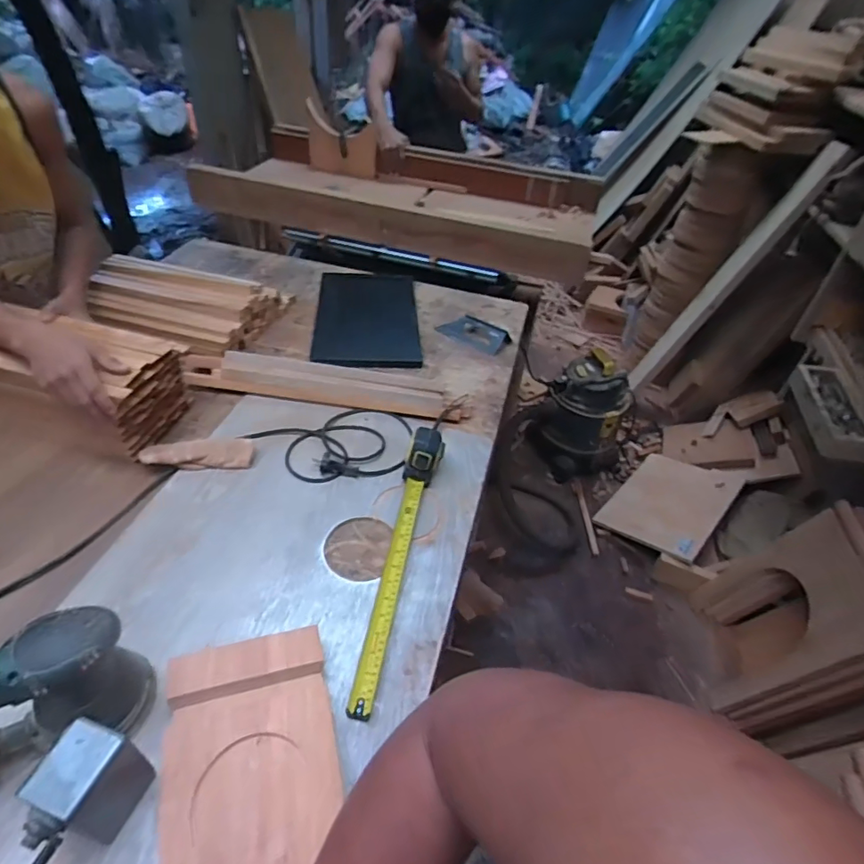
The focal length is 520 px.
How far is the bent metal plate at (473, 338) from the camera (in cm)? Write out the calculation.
Opposite edges: (442, 323), (502, 350)
Physical size ≈ 15.4 cm
Size in pixels = sqrt((502 - 442)^2 + (350 - 323)^2) = 66 px
Distance from the camera = focal length * physical size / size in pixels = 520 * 15.4 / 66 = 121.3 cm
